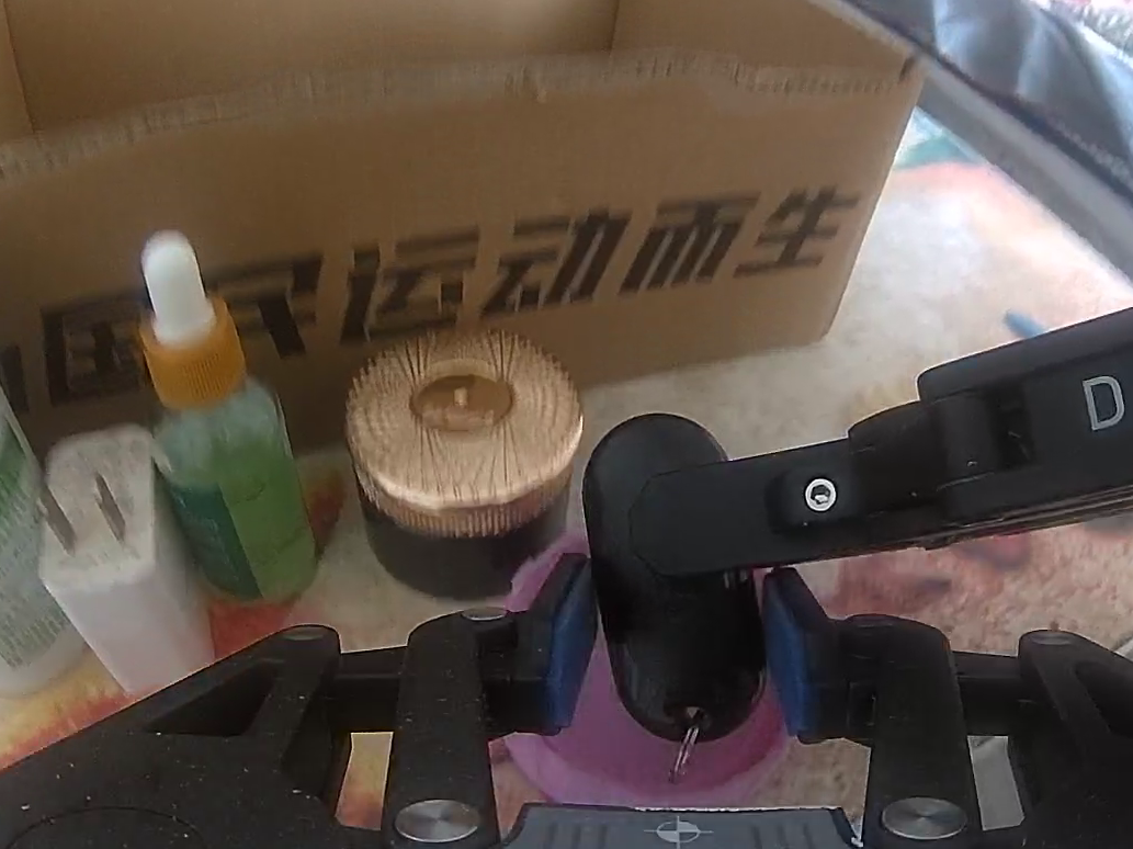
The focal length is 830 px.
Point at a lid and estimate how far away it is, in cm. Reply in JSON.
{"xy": [462, 431], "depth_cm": 17.7}
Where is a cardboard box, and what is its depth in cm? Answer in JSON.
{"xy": [578, 124], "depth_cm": 18.0}
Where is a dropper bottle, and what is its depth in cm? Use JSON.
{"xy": [225, 455], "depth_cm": 14.9}
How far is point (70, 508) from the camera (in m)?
0.14
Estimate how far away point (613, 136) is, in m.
0.19
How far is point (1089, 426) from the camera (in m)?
0.08
